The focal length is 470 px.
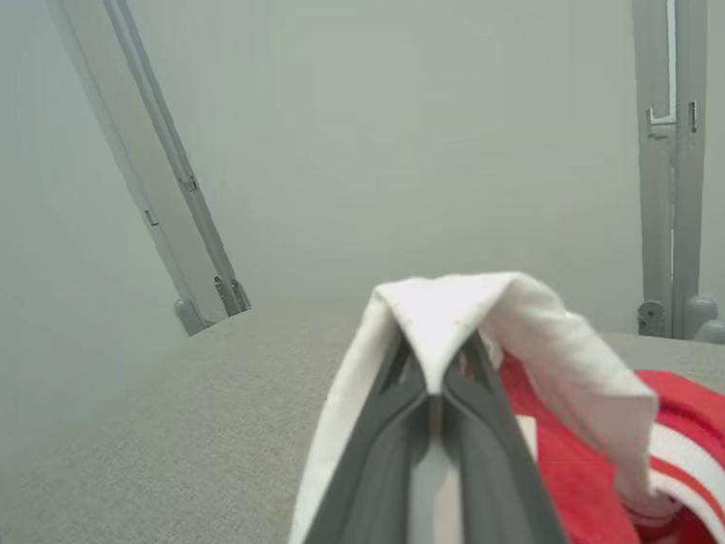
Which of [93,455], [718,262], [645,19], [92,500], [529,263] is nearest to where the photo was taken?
[92,500]

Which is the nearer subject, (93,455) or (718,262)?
(93,455)

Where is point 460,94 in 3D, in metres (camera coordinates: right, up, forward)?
(0.145, 0.260, 0.689)

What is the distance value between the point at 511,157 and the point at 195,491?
57.5 centimetres

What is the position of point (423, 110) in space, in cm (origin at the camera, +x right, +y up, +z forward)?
(9.3, 24.3, 71.5)

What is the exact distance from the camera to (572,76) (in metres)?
0.59

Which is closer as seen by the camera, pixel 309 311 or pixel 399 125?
pixel 309 311

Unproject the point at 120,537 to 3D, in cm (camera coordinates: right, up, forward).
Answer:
(-16.3, -18.0, 33.1)

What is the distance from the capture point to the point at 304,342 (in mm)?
540

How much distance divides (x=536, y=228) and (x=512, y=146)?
0.421 ft

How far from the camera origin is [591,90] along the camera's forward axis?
579 mm

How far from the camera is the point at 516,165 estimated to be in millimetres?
681

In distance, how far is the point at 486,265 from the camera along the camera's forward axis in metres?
0.76

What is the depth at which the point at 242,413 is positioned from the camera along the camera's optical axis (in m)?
0.43

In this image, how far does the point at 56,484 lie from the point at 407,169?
1.981ft

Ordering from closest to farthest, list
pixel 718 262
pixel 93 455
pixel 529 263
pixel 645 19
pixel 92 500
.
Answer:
pixel 92 500, pixel 93 455, pixel 645 19, pixel 718 262, pixel 529 263

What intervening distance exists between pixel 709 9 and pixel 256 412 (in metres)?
0.63

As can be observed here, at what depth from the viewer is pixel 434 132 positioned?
0.74m

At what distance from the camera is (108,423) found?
48.1cm

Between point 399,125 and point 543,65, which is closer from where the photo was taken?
point 543,65

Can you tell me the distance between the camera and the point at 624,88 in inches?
21.76

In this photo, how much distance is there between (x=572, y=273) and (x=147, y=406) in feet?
1.90

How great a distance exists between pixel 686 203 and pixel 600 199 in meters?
0.10
